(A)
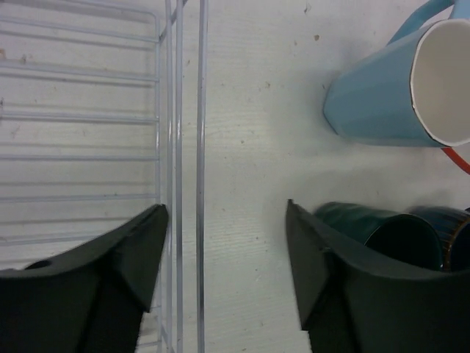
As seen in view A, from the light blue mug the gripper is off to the left.
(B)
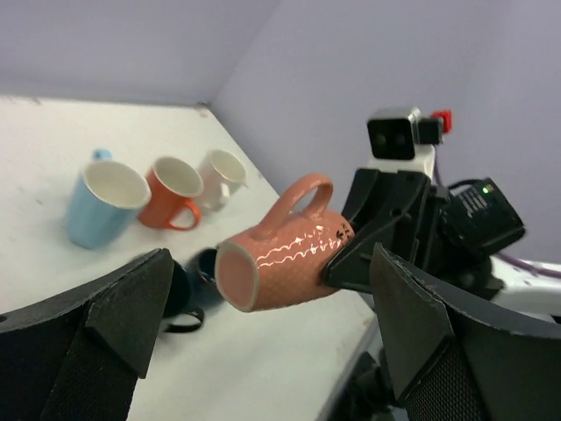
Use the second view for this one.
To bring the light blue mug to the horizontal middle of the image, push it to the right.
